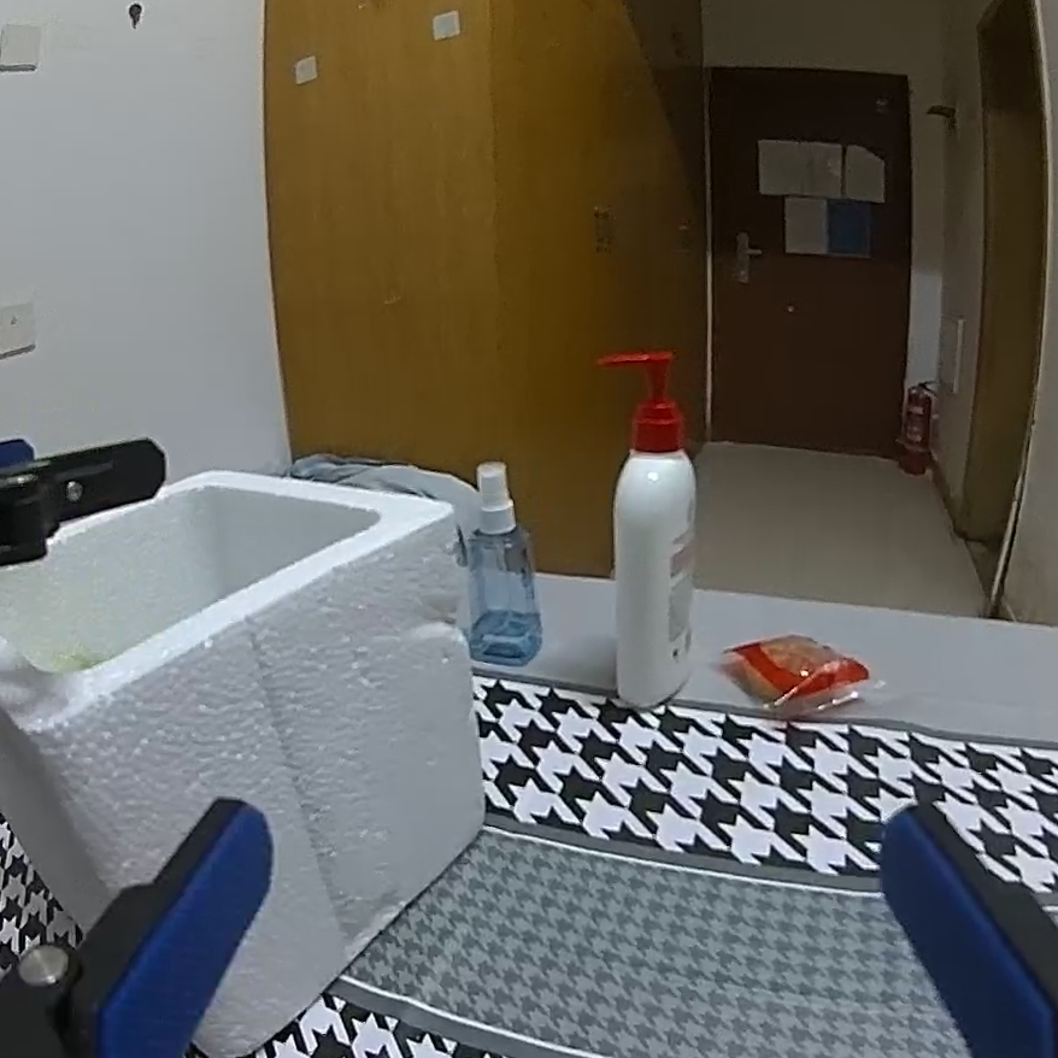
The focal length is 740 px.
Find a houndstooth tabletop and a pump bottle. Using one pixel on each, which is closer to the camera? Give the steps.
Houndstooth tabletop: at (694, 932), depth ≈ 28.2 cm
Pump bottle: at (654, 558), depth ≈ 39.1 cm
Depths: 28.2 < 39.1
Answer: houndstooth tabletop
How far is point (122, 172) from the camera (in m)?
1.047
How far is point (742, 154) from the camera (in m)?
3.214
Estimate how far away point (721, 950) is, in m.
0.272
